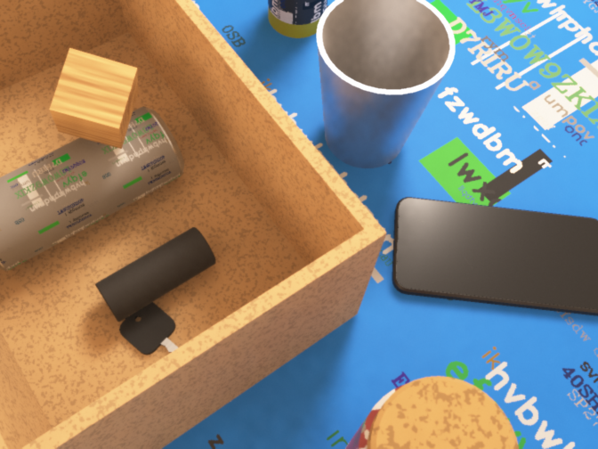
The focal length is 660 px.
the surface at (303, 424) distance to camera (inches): 15.6
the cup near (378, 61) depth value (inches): 18.5
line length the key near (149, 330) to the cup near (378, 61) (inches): 9.6
